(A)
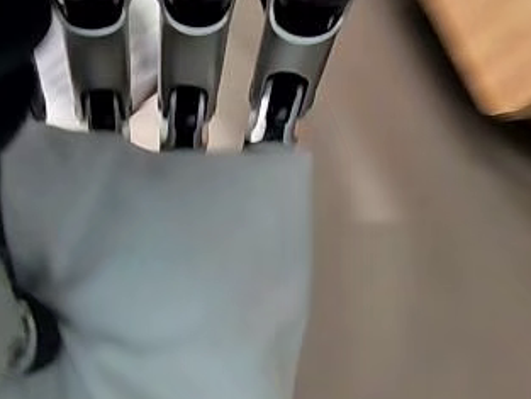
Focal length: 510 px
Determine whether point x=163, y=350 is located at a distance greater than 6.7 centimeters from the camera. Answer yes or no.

Yes

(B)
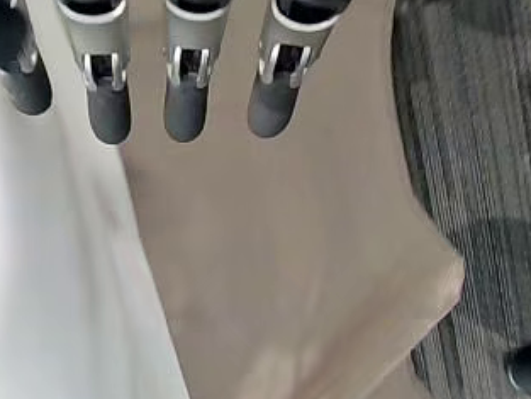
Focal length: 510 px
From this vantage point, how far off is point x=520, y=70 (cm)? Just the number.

61.2

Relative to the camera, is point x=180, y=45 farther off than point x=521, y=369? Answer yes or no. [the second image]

No

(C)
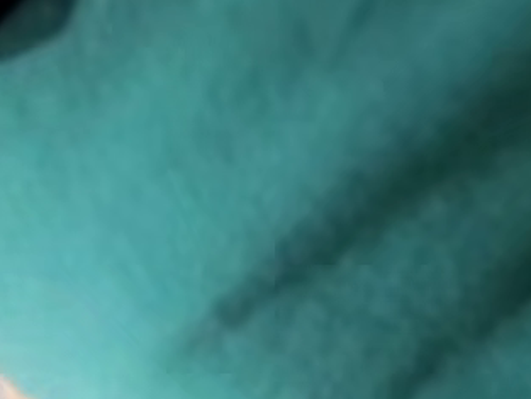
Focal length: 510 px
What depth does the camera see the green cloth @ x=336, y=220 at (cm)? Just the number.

9.1

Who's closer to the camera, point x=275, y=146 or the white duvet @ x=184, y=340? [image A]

white duvet @ x=184, y=340

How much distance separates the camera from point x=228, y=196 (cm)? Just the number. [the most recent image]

10.4

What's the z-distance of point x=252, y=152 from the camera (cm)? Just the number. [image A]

13.9

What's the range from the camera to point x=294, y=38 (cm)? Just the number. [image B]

13.1

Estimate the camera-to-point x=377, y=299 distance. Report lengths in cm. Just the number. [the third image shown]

8.7

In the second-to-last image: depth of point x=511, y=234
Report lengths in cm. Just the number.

64.1

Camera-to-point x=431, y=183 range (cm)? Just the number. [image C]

8.6

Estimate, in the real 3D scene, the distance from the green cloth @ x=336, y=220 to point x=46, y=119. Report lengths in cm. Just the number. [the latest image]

5.0

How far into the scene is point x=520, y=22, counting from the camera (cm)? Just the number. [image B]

60.8

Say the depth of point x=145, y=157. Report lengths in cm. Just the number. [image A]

12.8

